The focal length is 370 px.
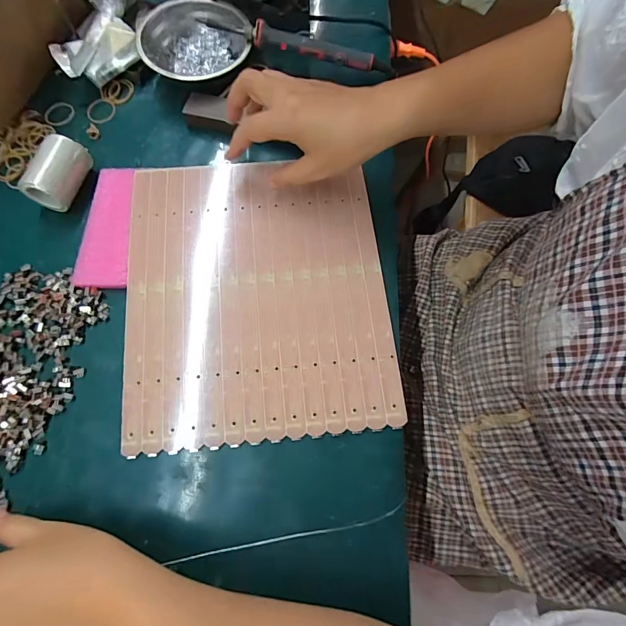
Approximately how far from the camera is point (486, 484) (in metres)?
0.380

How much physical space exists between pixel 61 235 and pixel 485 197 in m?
0.627

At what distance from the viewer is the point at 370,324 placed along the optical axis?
344mm

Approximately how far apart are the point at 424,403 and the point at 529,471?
0.119m

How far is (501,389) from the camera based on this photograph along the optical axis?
1.165 ft

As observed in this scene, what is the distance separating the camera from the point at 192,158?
1.345ft

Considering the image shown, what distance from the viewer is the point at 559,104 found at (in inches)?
13.36

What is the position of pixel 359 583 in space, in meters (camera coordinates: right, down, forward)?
(0.033, 0.192, 0.264)

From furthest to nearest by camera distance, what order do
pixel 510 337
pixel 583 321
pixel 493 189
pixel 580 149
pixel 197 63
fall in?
pixel 493 189 → pixel 197 63 → pixel 510 337 → pixel 580 149 → pixel 583 321

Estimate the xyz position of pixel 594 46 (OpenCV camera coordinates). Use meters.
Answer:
(0.217, -0.205, 0.287)

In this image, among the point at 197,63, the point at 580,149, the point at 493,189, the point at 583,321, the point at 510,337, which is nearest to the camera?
the point at 583,321

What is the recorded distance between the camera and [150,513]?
0.978ft

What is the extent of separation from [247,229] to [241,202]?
29mm

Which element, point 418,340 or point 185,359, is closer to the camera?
point 185,359

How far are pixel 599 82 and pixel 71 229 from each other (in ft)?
1.653

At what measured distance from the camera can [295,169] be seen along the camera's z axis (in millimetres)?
336

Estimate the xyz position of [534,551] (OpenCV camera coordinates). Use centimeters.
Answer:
(22.4, 24.0, 37.5)

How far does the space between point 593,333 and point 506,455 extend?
0.596 feet

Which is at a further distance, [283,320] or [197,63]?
[197,63]

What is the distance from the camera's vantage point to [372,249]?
36.8cm

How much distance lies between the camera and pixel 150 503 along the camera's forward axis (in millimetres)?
301

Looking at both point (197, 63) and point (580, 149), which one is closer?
point (580, 149)

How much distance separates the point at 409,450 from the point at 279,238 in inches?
10.70
